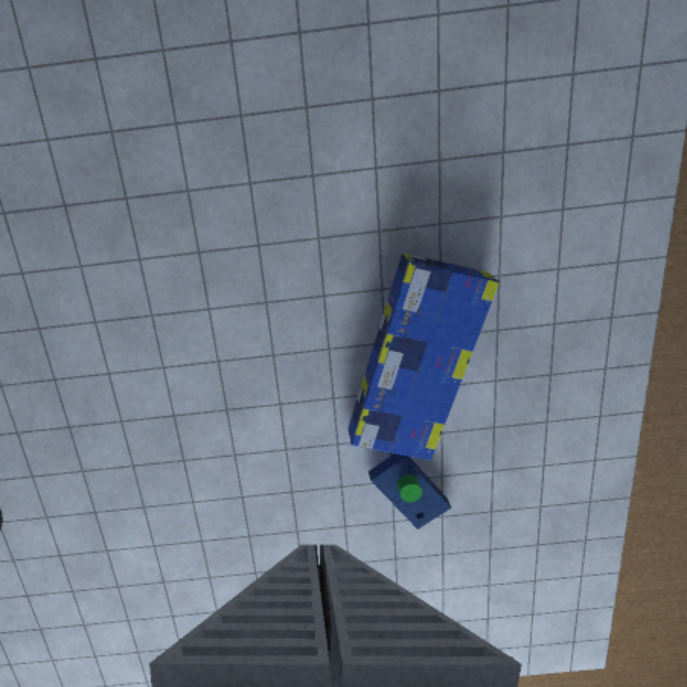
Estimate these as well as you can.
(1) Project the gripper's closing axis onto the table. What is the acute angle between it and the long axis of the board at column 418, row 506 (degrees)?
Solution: around 49°
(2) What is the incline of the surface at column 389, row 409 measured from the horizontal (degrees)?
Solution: around 0°
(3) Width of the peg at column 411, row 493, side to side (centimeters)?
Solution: around 2.0 centimeters
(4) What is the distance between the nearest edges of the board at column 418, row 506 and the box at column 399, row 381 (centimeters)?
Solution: around 1.0 centimeters
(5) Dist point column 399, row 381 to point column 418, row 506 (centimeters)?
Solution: around 14.7 centimeters
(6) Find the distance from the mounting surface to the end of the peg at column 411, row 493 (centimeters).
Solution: around 1.5 centimeters
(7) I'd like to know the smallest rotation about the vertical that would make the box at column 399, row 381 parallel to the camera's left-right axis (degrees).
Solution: around 75°
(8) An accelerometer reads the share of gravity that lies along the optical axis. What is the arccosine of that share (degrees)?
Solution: around 23°
